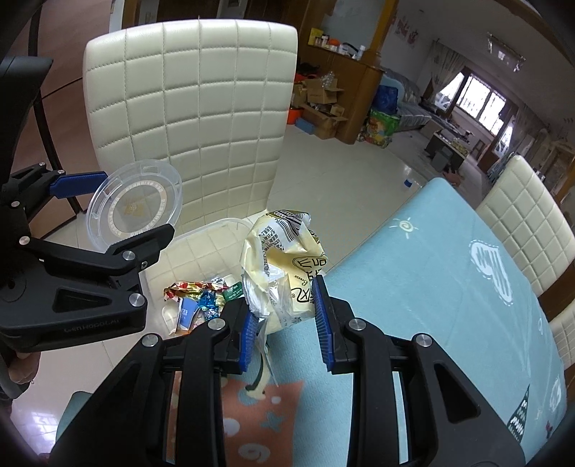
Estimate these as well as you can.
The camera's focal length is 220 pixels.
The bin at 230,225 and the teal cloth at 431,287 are 35.2 centimetres apart.
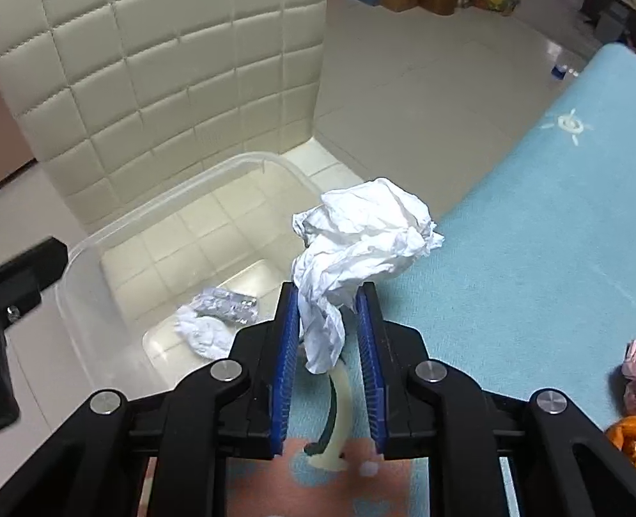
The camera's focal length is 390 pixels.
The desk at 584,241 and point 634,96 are 24.4 centimetres apart.
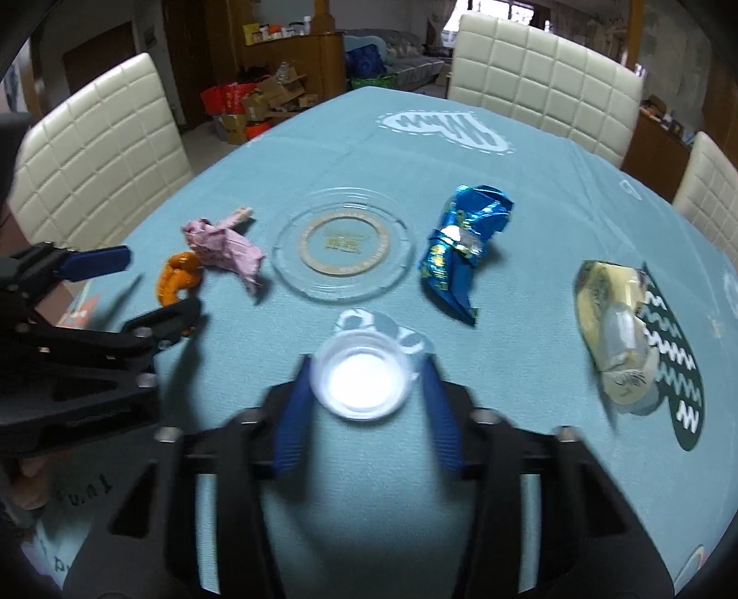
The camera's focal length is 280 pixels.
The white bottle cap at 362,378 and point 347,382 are 0.7 centimetres apart.
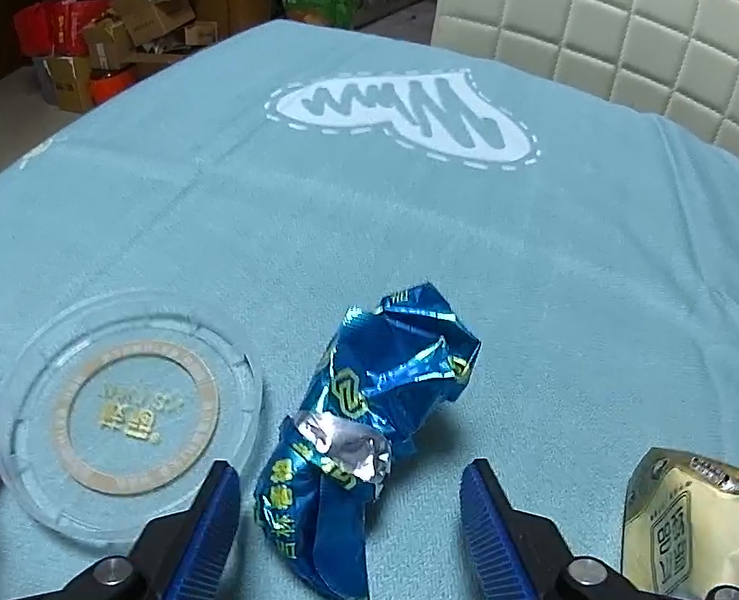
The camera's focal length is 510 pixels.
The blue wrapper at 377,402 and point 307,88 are 26.3 centimetres apart.
